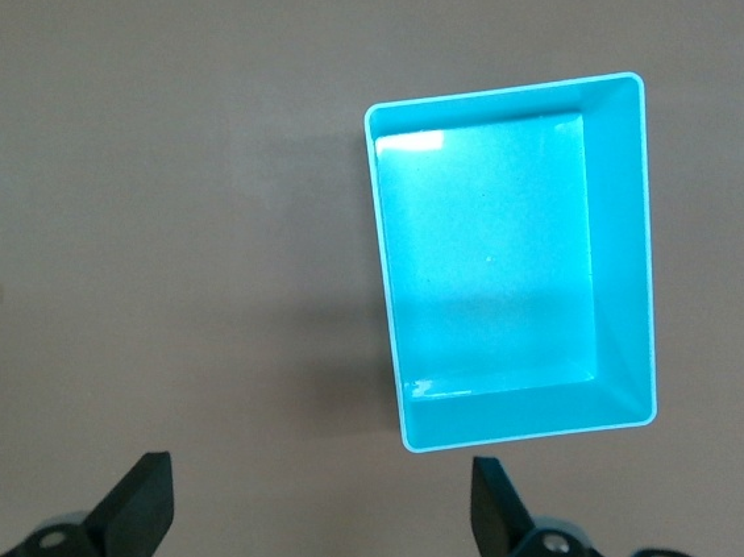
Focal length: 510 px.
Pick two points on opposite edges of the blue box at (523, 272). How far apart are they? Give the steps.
Actual span ≈ 32.5 cm
Endpoints: (502, 90), (543, 435)
Apparent span = sqrt((543 - 502)^2 + (435 - 90)^2) = 347 px
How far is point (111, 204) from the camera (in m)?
0.55
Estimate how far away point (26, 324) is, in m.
0.57
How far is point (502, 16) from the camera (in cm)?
52.0
